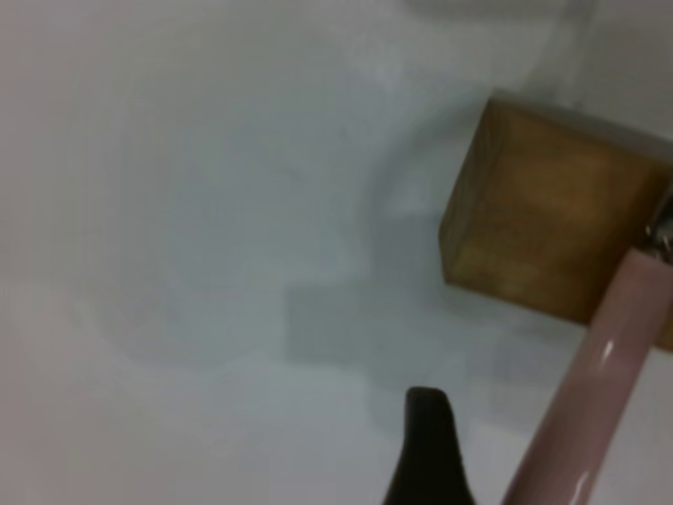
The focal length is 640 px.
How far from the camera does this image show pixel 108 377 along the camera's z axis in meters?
0.177

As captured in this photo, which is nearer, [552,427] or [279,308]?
[552,427]

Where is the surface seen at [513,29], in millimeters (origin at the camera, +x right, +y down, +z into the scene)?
(39, -49, 139)

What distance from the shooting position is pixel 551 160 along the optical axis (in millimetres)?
119

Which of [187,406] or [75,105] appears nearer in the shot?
[75,105]

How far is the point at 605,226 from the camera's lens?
122mm

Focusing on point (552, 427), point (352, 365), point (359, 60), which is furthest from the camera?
point (352, 365)

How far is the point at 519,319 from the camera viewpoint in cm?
16.0

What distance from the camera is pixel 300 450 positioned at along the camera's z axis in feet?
0.589

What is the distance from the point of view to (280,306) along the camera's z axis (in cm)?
16.5

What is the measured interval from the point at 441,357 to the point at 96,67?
0.360 feet

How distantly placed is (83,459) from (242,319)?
67 mm

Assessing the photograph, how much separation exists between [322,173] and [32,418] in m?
0.111

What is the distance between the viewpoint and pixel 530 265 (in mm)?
127

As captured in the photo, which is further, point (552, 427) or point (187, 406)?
point (187, 406)

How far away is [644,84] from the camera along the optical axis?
0.139 m

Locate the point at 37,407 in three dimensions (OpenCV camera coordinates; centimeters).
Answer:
(-8.3, 4.2, 18.3)

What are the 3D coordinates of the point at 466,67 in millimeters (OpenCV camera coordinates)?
(30, -42, 142)

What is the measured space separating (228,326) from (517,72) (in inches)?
3.70

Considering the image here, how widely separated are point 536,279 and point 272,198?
6.5cm

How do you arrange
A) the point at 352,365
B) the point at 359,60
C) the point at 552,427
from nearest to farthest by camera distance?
the point at 552,427, the point at 359,60, the point at 352,365

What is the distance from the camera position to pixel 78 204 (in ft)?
0.530

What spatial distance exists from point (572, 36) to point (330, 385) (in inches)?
4.03
